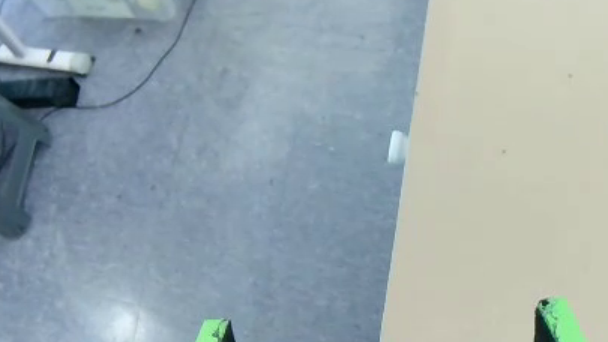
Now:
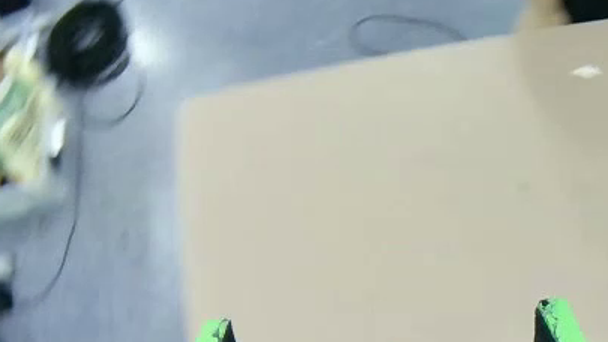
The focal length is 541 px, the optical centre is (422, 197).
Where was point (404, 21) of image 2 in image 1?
out of view
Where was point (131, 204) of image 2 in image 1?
[237, 46]
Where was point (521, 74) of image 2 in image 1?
out of view
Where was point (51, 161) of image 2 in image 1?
out of view
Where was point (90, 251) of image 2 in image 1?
[179, 77]
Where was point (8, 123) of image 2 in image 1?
out of view
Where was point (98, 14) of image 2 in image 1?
out of view
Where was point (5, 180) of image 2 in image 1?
out of view
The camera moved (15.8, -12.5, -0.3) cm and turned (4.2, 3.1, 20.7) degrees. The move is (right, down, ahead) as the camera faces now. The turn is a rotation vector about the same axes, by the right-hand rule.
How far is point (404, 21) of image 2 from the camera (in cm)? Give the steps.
In image 1: out of view, so can't triangulate
Depth ≈ 172.5 cm
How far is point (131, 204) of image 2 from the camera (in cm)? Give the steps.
In image 1: (237, 46)
Lens distortion: too large to triangulate
Depth ≈ 149.5 cm
